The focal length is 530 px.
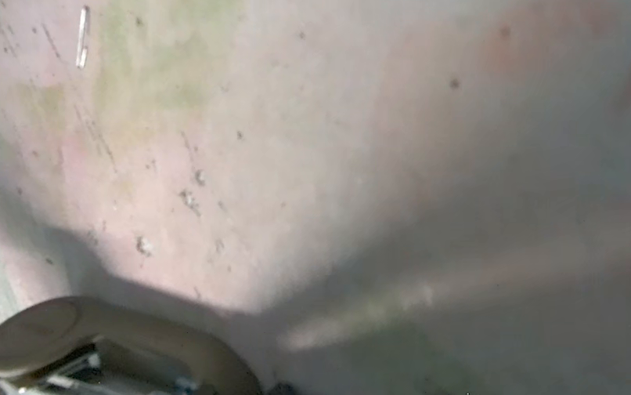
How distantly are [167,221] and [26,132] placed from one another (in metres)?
0.048

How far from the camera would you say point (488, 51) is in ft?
0.203

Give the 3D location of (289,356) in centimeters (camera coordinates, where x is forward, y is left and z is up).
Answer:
(9.8, 0.5, -2.5)

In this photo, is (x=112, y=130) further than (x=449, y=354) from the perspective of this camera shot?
Yes

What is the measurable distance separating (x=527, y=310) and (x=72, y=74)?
0.291 ft

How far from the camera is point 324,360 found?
9.3cm

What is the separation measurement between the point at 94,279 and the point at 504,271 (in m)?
0.093

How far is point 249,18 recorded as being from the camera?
0.075 metres

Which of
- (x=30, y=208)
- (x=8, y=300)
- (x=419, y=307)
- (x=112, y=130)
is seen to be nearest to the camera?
(x=419, y=307)

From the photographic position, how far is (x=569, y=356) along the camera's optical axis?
71 mm

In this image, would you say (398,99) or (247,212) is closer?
(398,99)

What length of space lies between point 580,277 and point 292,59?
43 mm

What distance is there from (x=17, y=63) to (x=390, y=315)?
0.309 ft

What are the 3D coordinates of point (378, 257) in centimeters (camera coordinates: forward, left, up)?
(8.0, -0.8, -0.7)

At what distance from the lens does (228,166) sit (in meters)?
0.088

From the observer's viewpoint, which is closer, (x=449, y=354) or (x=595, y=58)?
(x=595, y=58)

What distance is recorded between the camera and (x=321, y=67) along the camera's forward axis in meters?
0.073

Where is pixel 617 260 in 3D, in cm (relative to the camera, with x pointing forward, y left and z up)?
(6.4, -3.2, -0.6)

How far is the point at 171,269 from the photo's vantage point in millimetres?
107

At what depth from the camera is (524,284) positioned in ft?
0.232

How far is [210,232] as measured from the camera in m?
0.097

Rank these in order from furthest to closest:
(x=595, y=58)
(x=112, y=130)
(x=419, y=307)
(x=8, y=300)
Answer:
(x=8, y=300), (x=112, y=130), (x=419, y=307), (x=595, y=58)

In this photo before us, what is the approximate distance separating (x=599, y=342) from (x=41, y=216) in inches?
4.61
